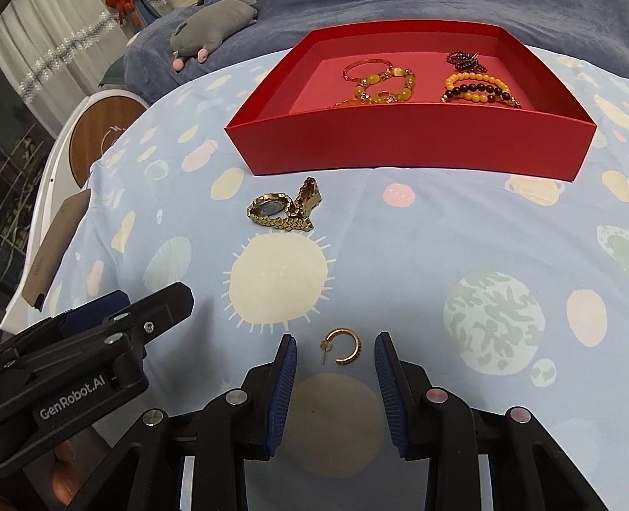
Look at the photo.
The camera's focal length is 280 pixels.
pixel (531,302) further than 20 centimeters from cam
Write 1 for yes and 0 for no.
0
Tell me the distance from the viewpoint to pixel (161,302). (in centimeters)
11.7 centimeters
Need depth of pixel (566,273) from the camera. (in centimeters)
10.5 centimeters
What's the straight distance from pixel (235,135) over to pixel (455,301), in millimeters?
169 millimeters
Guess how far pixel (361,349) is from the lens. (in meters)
0.124 meters
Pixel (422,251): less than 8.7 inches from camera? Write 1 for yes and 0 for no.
1
